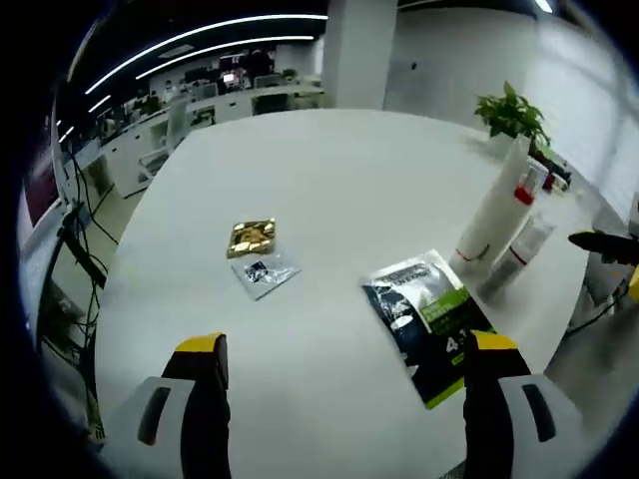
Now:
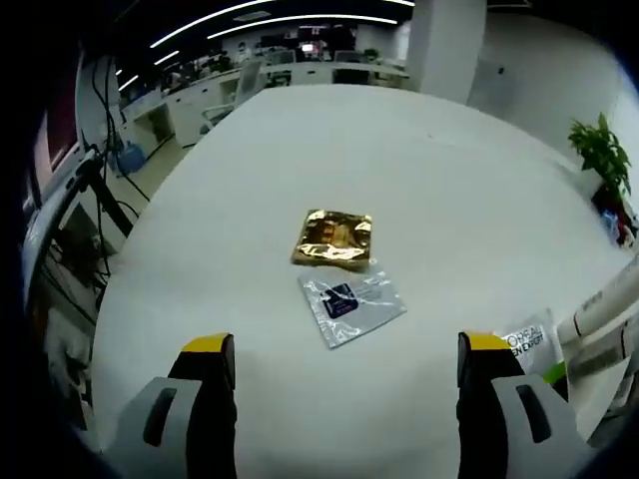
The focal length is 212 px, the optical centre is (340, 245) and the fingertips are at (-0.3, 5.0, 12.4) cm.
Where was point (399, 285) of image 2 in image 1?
[296, 257]
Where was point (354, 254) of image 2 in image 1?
[264, 244]
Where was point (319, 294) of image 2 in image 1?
[245, 271]
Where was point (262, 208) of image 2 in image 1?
[204, 230]
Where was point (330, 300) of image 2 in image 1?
[251, 272]
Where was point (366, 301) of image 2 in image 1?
[273, 269]
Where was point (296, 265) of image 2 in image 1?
[229, 259]
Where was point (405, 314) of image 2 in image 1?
[301, 272]
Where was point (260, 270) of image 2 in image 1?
[208, 267]
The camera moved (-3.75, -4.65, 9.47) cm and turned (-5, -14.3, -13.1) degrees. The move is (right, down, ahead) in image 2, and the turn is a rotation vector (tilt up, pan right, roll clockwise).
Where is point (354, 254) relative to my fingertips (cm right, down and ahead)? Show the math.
Match in image 1: (264, 244)
Lens distortion: small
With the camera's turn undone = (264, 244) rotated by (5, 14.3, 13.1) degrees = (323, 215)
Shift in y = 215 - 254 = -39 px
Pixels from centre = 215 - 245 = -30 px
Depth = (focal length * move down - pixels from centre * move ahead) / shift = (212 * (-4.65) - (-30) * 9.47) / (-39) = (-985.8 - (-284.1)) / (-39) = -701.7 / (-39) = 18.0 cm
Right of the camera = (x - centre x) * depth / focal length = (354 - 340) * 18.0 / 212 = 1.2 cm
Down from the camera = (y - centre y) * depth / focal length = (254 - 245) * 18.0 / 212 = 0.8 cm
From the fingertips = (right, down, depth) - fingertips = (1.2, 0.8, 18.0) - (-0.3, 5.0, 12.4) = (1.5, -4.2, 5.6) cm
Between the fingers? no
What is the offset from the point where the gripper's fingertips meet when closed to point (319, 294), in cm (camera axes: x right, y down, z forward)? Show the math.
Match in image 1: (245, 271)
Lens distortion: small
With the camera's turn undone = (245, 271) rotated by (5, 14.3, 13.1) degrees = (302, 237)
Shift in y = 237 - 294 = -57 px
Pixels from centre = 237 - 245 = -8 px
Depth = (focal length * move down - pixels from centre * move ahead) / shift = (212 * (-4.65) - (-8) * 9.47) / (-57) = (-985.8 - (-75.76)) / (-57) = -910.04 / (-57) = 16.0 cm
Right of the camera = (x - centre x) * depth / focal length = (319 - 340) * 16.0 / 212 = -1.6 cm
Down from the camera = (y - centre y) * depth / focal length = (294 - 245) * 16.0 / 212 = 3.7 cm
From the fingertips = (right, down, depth) - fingertips = (-1.6, 3.7, 16.0) - (-0.3, 5.0, 12.4) = (-1.3, -1.3, 3.6) cm
Between the fingers? no
